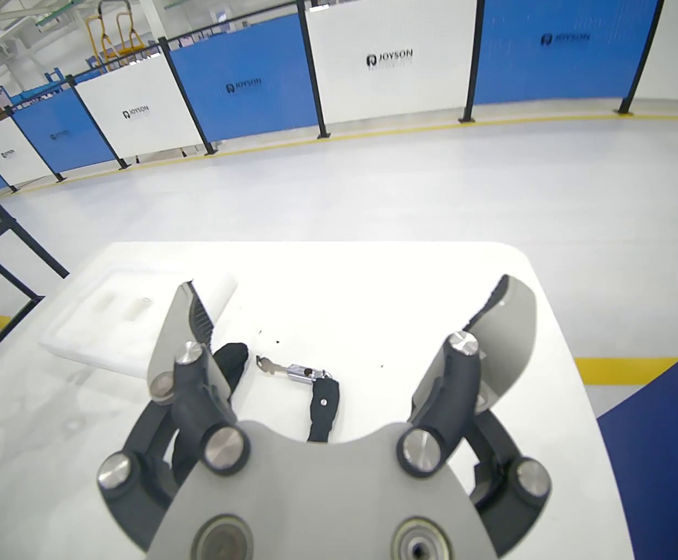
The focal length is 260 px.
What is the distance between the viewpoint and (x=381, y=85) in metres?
2.226

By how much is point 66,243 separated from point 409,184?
106.39 inches

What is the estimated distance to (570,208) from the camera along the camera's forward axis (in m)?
1.413

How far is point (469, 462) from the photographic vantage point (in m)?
0.262

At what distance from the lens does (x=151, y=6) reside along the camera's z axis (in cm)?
197.3

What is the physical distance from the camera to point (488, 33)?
185.9 cm

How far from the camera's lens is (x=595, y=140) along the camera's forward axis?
1885 mm

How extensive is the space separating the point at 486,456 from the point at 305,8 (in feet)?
9.556

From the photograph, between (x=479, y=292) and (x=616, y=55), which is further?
(x=616, y=55)

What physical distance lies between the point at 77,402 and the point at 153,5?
10.844 feet

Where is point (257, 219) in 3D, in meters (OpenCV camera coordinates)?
(-0.565, -0.434, 1.825)

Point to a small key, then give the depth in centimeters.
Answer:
(266, 365), 38.0 centimeters

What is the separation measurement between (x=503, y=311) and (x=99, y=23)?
14.281ft

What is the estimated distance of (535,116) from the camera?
2.329m

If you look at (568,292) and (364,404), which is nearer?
(364,404)

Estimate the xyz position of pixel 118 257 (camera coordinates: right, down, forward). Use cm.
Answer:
(-55.1, -5.6, 63.6)

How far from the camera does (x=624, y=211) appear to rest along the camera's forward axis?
4.357 feet

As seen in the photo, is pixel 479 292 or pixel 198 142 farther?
pixel 198 142
